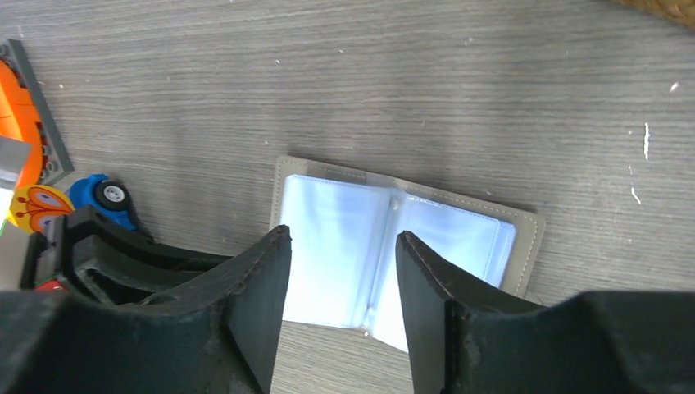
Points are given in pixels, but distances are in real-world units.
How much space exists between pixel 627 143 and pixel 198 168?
0.269 metres

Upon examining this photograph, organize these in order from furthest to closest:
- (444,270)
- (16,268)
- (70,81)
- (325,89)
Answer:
(70,81) > (325,89) > (16,268) > (444,270)

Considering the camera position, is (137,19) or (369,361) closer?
(369,361)

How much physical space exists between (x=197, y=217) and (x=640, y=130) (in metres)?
0.286

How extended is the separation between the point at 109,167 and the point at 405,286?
301mm

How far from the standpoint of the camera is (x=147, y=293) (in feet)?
0.580

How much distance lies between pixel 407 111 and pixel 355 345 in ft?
0.528

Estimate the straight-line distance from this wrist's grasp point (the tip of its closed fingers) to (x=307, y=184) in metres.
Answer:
0.065

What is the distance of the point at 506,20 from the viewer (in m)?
0.179

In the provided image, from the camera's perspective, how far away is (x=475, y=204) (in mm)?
200

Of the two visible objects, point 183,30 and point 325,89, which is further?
point 183,30

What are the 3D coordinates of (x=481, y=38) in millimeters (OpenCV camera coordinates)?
(69, -84, 185)

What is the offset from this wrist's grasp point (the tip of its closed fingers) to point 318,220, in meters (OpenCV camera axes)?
(-0.015, -0.004, 0.056)

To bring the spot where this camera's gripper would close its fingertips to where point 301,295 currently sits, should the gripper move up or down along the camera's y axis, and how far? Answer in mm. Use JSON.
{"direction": "down", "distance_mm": 43}

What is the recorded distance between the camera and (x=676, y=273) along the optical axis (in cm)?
17.1

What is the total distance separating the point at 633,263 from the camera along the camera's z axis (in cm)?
17.7

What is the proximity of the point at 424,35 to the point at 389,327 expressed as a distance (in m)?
0.172

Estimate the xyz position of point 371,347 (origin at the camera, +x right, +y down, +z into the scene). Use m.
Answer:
(0.015, 0.102, 0.241)

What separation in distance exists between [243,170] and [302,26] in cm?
10.5

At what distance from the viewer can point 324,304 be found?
223 millimetres

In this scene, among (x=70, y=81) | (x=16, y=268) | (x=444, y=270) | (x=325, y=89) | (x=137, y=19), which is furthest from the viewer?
(x=70, y=81)

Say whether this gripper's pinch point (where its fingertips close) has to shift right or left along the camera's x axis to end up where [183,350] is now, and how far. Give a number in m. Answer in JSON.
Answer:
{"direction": "left", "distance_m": 0.022}

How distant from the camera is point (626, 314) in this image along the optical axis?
3.4 cm

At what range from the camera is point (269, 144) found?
0.797 ft

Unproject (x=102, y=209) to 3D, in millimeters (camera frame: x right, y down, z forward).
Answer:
(-197, 9, 280)

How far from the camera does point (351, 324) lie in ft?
0.757
